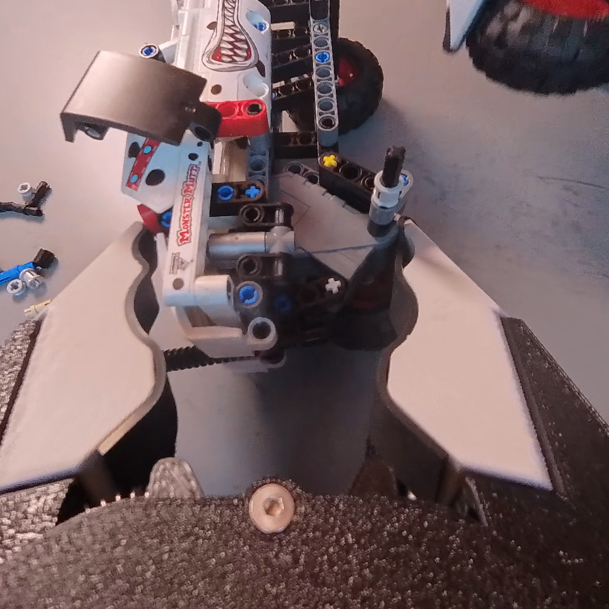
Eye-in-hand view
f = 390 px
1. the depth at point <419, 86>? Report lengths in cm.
22.4
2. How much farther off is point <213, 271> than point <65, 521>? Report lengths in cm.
5.2
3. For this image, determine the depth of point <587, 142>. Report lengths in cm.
20.6
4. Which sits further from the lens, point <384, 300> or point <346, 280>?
point <384, 300>
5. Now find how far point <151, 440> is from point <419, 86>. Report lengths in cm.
23.9
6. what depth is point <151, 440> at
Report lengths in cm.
7.0
